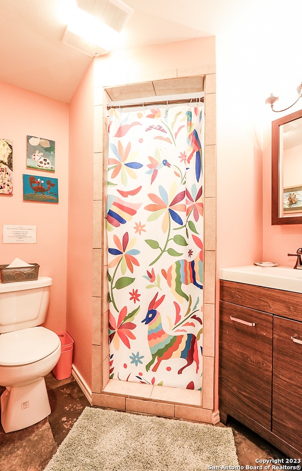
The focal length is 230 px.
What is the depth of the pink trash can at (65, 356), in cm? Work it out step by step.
Edge pixels: (64, 332), (61, 380)
Actual size ≈ 40.2 cm
Size in the image = √((64 − 61)² + (380 − 332)²) = 48 px
Depth = focal length × actual size / size in the image = 230 × 40.2 / 48 = 192.6 cm
